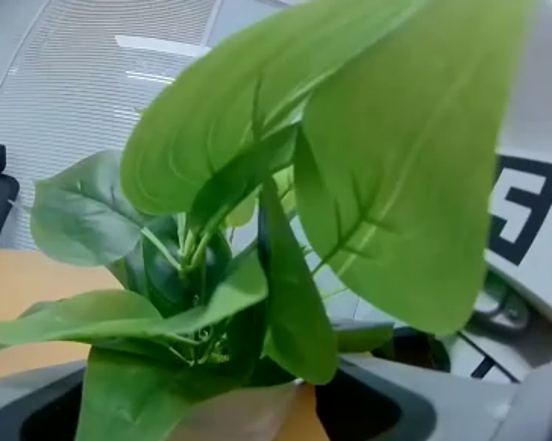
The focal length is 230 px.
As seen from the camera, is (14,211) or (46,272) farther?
(14,211)

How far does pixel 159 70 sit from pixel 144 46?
201mm

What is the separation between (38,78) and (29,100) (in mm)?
149

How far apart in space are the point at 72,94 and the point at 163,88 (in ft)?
1.598

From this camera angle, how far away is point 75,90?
32.02 inches

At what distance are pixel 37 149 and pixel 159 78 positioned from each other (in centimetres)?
72.2

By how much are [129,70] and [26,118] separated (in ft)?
2.008

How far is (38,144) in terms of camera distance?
732mm

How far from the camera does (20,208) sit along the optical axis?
67.8cm

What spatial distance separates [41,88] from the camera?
0.740 metres

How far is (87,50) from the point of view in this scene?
84.0 cm

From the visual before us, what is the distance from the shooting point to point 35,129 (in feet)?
2.385

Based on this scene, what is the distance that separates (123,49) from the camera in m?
0.913

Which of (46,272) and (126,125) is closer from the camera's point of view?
(46,272)

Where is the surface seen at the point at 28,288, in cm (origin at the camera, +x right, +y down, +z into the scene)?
(-38.9, 10.2, 22.0)

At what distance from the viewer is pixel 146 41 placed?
0.958 m

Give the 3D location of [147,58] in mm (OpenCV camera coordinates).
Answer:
(-610, -879, 957)

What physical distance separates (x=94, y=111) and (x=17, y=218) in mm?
669

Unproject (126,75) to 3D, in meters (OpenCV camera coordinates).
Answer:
(-0.704, -0.775, 0.914)

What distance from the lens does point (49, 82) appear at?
75.8 centimetres
